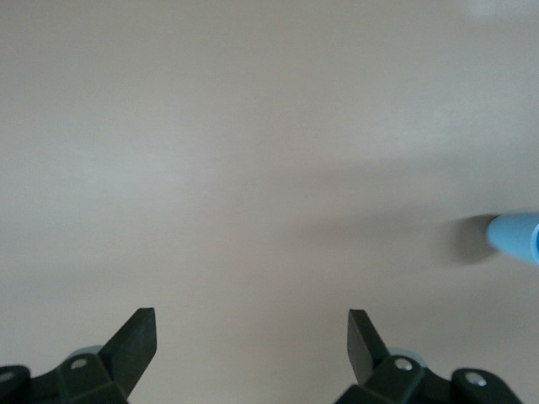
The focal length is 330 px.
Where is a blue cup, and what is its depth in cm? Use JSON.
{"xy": [511, 233], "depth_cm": 47.1}
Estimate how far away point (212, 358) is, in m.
0.521
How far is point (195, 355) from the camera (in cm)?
51.9
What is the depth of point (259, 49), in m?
0.477
